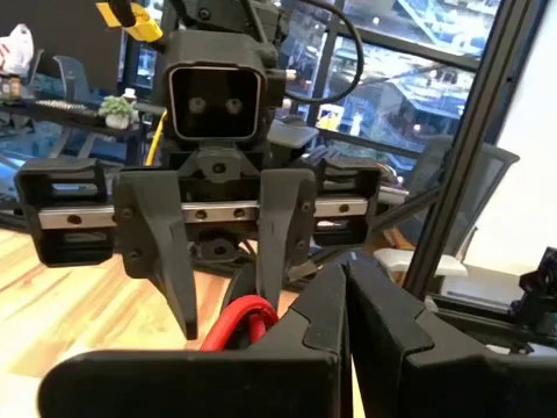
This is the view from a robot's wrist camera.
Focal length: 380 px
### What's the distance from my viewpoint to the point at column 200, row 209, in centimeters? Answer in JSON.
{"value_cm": 19.9}

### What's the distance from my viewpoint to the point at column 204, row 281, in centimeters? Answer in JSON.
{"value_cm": 61.6}

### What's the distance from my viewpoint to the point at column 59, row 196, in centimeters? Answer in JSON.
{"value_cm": 19.2}

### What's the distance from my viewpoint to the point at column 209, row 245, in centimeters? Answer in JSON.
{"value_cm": 21.5}

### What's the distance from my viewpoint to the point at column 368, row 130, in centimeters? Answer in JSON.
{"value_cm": 344.6}

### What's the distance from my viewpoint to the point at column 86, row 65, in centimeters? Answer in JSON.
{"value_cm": 315.8}

